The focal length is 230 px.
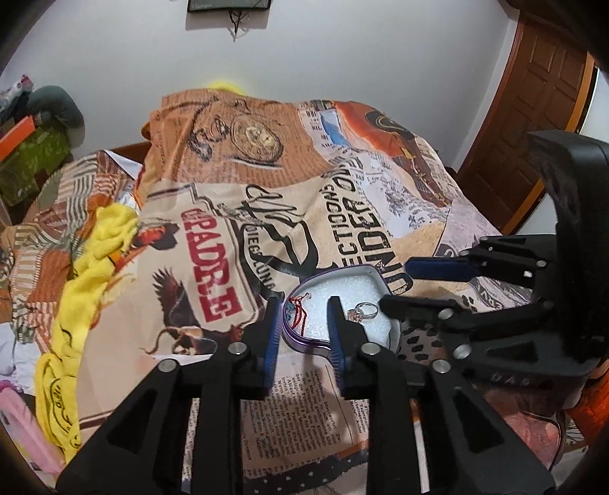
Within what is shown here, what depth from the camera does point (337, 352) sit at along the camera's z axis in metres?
0.090

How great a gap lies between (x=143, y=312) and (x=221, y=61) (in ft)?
4.164

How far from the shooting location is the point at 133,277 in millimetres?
182

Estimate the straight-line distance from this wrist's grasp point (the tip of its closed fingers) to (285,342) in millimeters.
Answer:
83

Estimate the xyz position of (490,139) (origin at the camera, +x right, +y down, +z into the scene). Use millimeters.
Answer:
(1593, -915, 1385)

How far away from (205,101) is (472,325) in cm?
55.0

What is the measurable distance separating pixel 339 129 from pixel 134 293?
2.125 ft

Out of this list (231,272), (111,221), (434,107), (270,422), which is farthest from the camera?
(434,107)

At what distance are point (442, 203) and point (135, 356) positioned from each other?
0.523 metres

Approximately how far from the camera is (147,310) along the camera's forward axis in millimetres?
170

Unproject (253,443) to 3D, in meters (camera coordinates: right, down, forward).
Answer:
(-0.038, 0.143, 0.121)

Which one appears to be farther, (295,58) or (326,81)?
(326,81)

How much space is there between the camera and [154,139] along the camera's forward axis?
1.206ft

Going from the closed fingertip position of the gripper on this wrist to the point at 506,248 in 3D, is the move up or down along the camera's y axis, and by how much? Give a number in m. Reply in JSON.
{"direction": "up", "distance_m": 0.032}

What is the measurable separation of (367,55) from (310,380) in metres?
1.539

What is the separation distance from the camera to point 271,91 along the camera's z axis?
1100 mm

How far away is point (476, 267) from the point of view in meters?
0.130

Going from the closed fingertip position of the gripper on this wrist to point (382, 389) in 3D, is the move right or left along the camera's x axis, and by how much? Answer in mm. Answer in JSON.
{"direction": "right", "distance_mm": 24}

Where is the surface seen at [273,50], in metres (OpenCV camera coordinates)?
(-0.167, -1.023, 0.903)

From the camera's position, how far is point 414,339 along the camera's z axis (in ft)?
0.551

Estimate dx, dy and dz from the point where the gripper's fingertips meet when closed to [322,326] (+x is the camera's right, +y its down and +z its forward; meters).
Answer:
(0.015, 0.033, 0.056)

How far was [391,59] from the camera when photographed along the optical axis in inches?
40.90

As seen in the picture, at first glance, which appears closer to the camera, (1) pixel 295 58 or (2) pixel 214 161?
(2) pixel 214 161

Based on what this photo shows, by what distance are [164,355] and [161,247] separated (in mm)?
108

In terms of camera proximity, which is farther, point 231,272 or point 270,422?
point 231,272

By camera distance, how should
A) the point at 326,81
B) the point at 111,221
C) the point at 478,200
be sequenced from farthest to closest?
the point at 478,200
the point at 326,81
the point at 111,221

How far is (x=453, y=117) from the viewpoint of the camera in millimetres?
1457
